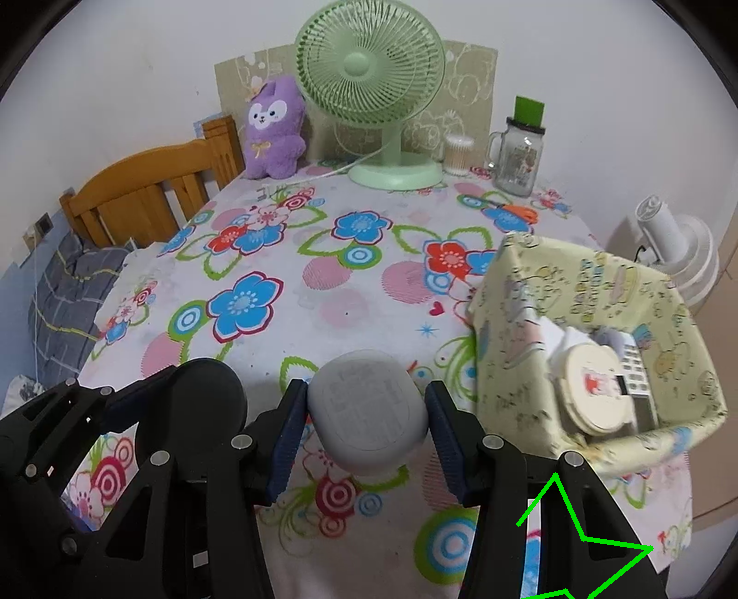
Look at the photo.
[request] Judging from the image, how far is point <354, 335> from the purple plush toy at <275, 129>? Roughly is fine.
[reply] Approx. 17 inches.
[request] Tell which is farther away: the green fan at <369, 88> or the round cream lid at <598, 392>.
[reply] The green fan.
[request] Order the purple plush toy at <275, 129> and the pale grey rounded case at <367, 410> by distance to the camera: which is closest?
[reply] The pale grey rounded case.
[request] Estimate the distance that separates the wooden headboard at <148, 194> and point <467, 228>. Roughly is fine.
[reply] Approx. 33 inches.
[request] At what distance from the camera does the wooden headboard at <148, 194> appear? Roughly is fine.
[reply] Approx. 23 inches.
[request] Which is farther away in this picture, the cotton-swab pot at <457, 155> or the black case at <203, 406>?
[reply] The cotton-swab pot.
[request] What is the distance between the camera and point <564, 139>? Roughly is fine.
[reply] Approx. 17 inches.
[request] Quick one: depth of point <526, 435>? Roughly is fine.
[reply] Approx. 4 inches.
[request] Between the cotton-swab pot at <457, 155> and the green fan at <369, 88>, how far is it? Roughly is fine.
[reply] Approx. 9 inches.
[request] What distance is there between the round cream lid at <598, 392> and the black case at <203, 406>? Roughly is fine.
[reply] Approx. 10 inches.
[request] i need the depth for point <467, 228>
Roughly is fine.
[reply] Approx. 14 inches.
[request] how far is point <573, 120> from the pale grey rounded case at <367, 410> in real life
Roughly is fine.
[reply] Approx. 27 inches.
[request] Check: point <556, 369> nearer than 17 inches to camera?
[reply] Yes.
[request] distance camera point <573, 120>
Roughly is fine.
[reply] Approx. 15 inches.
